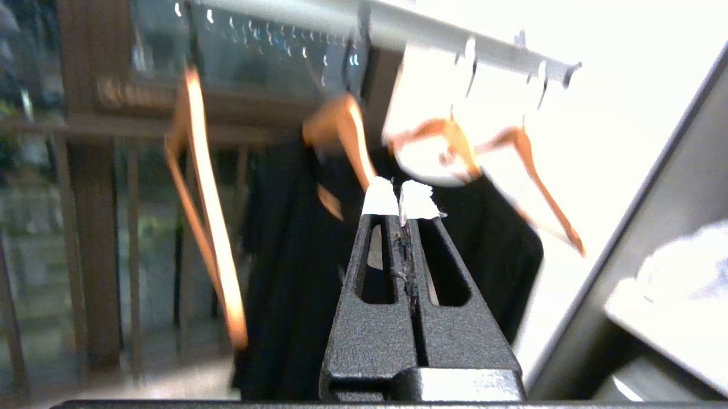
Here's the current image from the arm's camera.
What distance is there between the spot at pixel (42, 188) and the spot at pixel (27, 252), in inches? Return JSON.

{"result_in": 6.7}

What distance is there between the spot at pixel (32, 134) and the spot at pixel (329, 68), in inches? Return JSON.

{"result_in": 26.5}

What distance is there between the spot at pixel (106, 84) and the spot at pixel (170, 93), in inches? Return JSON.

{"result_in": 4.7}

